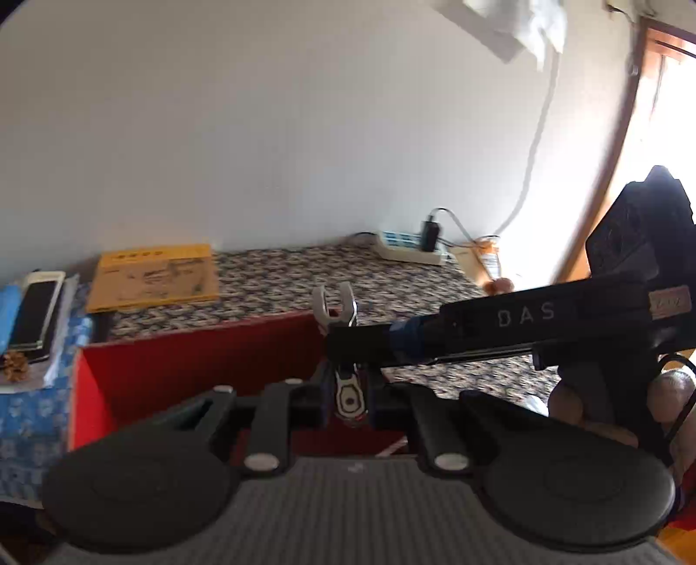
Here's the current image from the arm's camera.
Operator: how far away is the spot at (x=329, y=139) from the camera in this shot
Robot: The distance between the lens and the spot at (x=329, y=139) is 0.613 m.
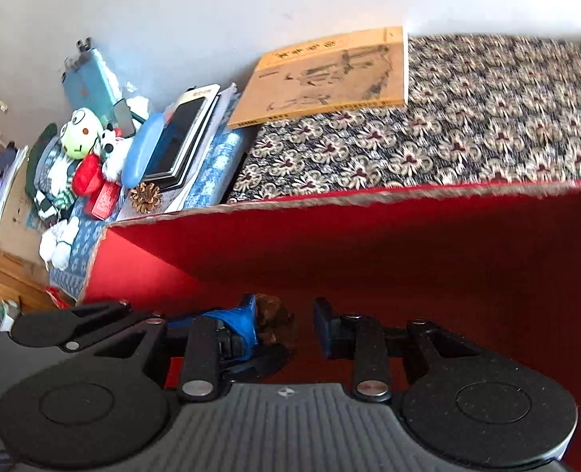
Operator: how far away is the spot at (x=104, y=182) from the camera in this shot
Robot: The distance between the lens and the spot at (x=104, y=182) is 0.522 m.
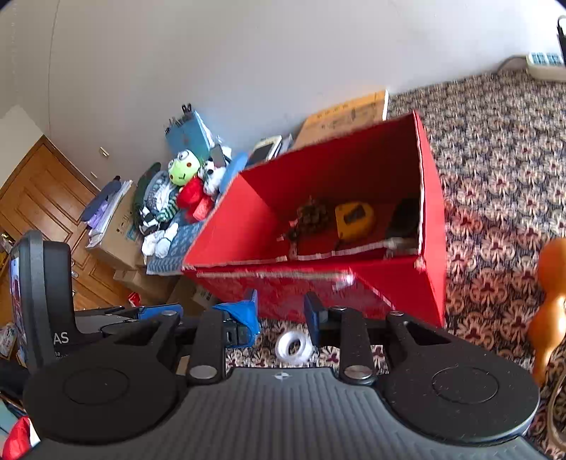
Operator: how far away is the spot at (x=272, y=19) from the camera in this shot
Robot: The distance between the lens and the spot at (x=272, y=19) is 0.499 m.
